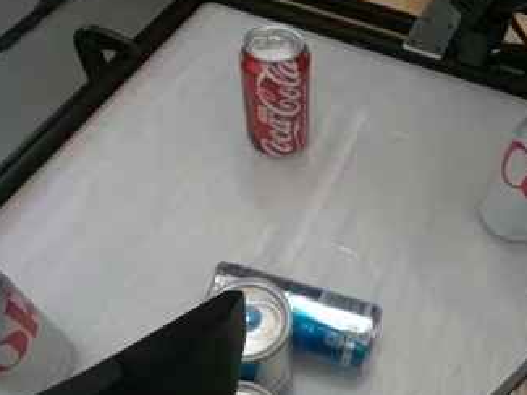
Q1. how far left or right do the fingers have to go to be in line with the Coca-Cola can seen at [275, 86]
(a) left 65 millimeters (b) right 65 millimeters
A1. a

